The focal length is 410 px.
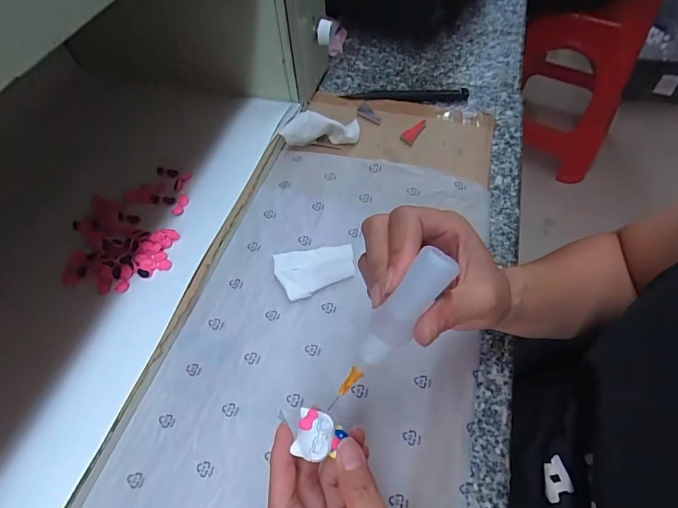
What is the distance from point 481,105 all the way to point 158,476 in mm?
493

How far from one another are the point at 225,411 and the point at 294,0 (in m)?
0.377

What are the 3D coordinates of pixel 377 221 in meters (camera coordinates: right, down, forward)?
(0.021, -0.017, 0.216)

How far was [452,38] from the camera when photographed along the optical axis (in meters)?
0.606

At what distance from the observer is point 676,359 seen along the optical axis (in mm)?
226

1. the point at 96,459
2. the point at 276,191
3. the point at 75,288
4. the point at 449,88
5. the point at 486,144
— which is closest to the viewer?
the point at 96,459

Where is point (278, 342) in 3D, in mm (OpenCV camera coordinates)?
(-47, 68, 314)

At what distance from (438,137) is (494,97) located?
124 millimetres

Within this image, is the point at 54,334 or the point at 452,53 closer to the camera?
the point at 54,334

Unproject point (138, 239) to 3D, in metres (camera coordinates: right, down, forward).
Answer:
(-0.173, -0.012, 0.352)

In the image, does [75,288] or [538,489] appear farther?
[75,288]

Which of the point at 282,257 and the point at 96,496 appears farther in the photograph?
the point at 282,257

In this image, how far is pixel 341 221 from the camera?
379mm

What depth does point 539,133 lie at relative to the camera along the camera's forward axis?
4.814 ft

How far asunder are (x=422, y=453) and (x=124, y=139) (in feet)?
1.917

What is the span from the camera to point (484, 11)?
658mm

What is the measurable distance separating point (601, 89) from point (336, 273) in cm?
145.1

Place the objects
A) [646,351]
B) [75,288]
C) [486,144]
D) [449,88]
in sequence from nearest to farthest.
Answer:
1. [646,351]
2. [75,288]
3. [486,144]
4. [449,88]

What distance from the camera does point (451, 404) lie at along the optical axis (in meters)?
0.287

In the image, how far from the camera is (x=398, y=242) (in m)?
0.202

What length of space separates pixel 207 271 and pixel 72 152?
1.401ft

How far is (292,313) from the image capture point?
330 millimetres

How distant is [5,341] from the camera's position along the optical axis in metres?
0.311
